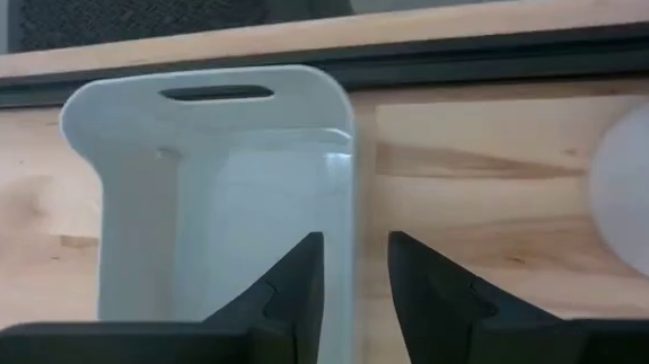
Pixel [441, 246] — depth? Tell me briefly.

19.8 cm or so.

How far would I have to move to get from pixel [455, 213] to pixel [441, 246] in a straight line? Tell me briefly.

About 1.9 cm apart.

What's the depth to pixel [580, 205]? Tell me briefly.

18.2 cm or so.

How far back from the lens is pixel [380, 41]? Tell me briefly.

About 20.8 cm from the camera.

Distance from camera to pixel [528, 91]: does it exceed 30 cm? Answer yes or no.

No.

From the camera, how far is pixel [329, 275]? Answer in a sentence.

It's roughly 21.3 cm from the lens.

